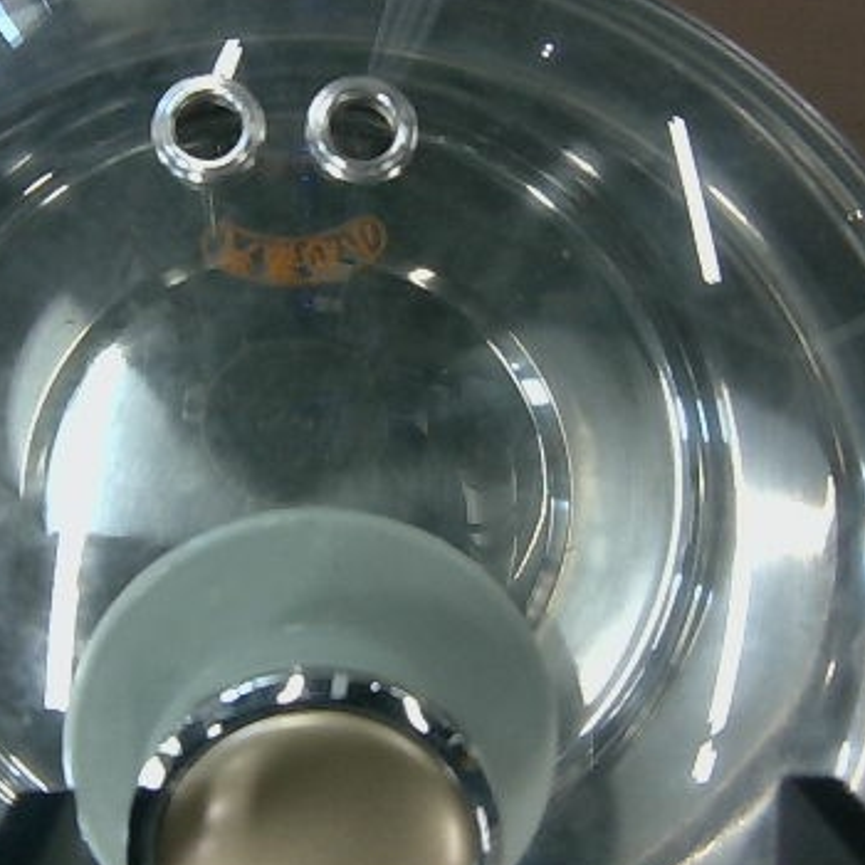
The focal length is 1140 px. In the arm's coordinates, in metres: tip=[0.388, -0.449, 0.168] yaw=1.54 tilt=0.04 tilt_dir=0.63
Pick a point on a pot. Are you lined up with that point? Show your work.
Pot: pixel (530, 505)
Going straight down, the gripper lands at: (421, 804)
Gap right in the image ≈ 0.032 m
Gap up in the image ≈ 0.021 m
Image right, in the arm's axes = (cos(yaw), sin(yaw)) = (cos(1.54), sin(1.54)) = (0.031, 1.000)
Image up, in the arm's axes = (-sin(yaw), cos(yaw)) = (-1.000, 0.031)
Move = gap right · image right + gap up · image up = 0.032 · (0.031, 1.000) + 0.021 · (-1.000, 0.031) = (-0.020, 0.033) m
Target = tip + move = (0.388, -0.449) + (-0.020, 0.033) = (0.368, -0.416) m
Length of the move = √((-0.020)² + 0.033²) = 0.039 m
Lined up (within 0.02 m)? 0.039 ≥ 0.02, so no
